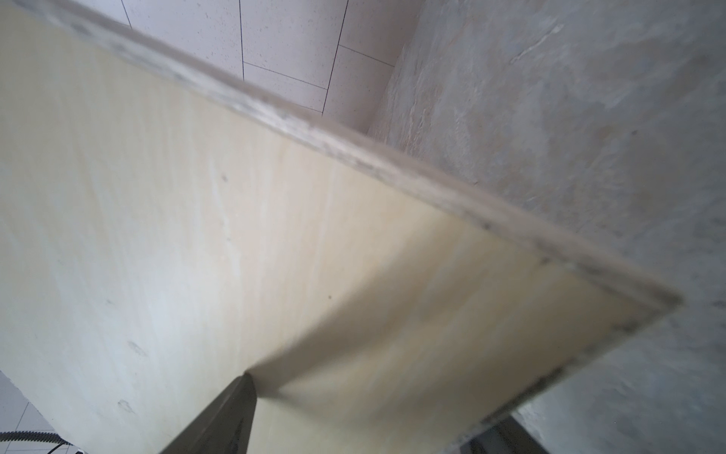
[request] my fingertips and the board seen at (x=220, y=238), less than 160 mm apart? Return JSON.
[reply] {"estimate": true}
